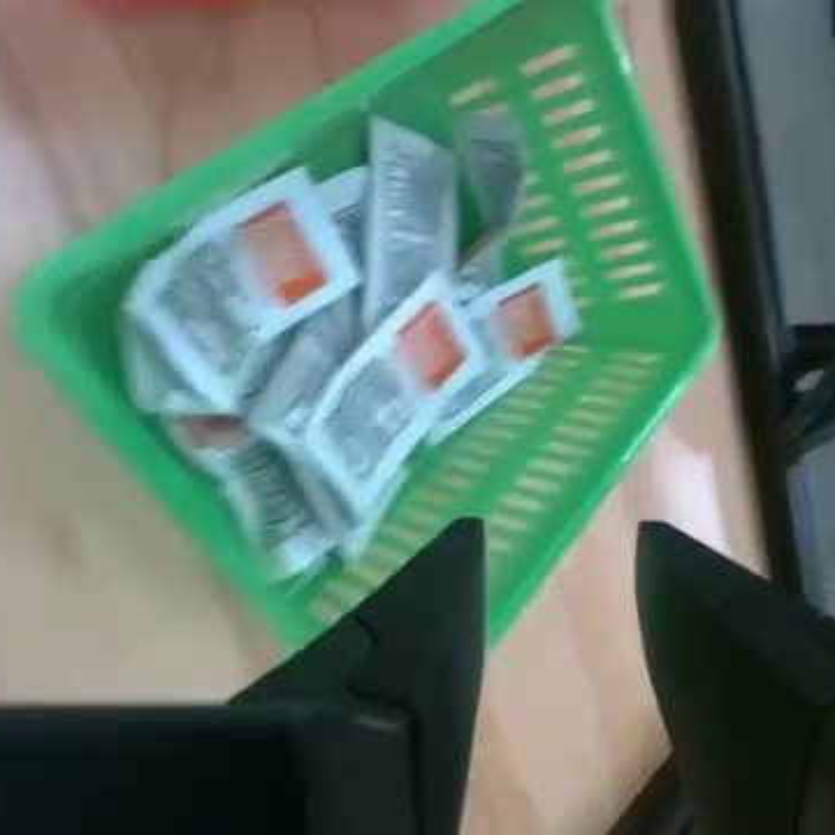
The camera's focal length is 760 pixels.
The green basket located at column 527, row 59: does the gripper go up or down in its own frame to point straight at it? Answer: up
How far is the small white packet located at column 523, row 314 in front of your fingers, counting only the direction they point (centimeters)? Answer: around 13.1 centimeters
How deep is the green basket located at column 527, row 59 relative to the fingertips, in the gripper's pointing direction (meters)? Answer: around 0.123 meters
